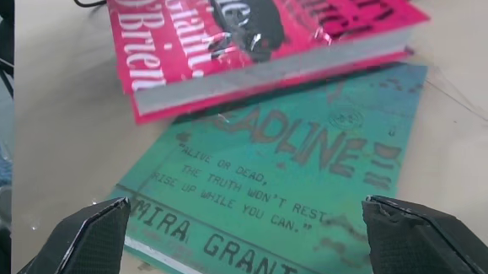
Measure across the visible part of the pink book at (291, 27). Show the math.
True span ≈ 22.7 cm
Endpoints: (117, 56), (413, 7)
Span in pixels = √((413 − 117)² + (56 − 7)²) = 300 px
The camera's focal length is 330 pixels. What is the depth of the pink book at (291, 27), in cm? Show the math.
Distance from the camera = focal length × true span / span in pixels = 330 × 22.7 / 300 = 25.0 cm
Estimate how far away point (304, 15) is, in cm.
25.9
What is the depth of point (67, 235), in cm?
7.0
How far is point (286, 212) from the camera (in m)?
0.195
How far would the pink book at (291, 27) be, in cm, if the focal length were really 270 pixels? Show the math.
Distance from the camera = focal length × true span / span in pixels = 270 × 22.7 / 300 = 20.4 cm
